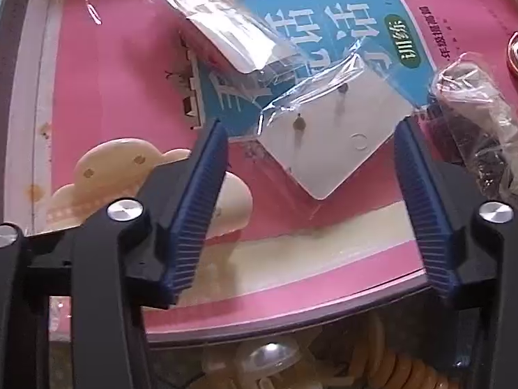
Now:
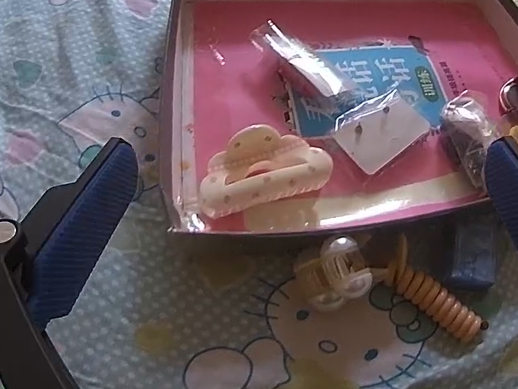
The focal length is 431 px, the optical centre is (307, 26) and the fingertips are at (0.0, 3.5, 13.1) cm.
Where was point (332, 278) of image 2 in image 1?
out of view
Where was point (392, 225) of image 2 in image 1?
[357, 309]
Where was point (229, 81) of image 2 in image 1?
[105, 52]
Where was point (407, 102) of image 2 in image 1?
[376, 72]
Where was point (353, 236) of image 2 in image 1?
[288, 337]
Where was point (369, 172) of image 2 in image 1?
[318, 195]
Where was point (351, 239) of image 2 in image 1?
[285, 343]
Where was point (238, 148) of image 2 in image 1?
[91, 179]
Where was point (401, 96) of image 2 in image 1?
[367, 63]
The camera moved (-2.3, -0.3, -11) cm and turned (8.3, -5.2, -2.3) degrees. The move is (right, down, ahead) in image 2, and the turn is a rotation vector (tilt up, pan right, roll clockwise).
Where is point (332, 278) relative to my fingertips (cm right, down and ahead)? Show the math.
In image 1: out of view, so can't triangulate
Estimated depth ≈ 17.9 cm
Right of the camera ≈ 1.2 cm
Down from the camera ≈ 11.9 cm
From the fingertips = (right, down, depth) − fingertips = (1.2, 11.9, 17.9) − (0.0, 3.5, 13.1) = (1.2, 8.4, 4.8) cm
Between the fingers? no
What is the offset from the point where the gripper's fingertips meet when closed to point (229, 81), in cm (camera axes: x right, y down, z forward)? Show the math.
In image 1: (105, 52)
Lens distortion: too large to triangulate
Estimated depth ≈ 30.1 cm
Right of the camera ≈ -5.6 cm
Down from the camera ≈ 3.9 cm
From the fingertips = (right, down, depth) − fingertips = (-5.6, 3.9, 30.1) − (0.0, 3.5, 13.1) = (-5.6, 0.4, 17.0) cm
Between the fingers? no
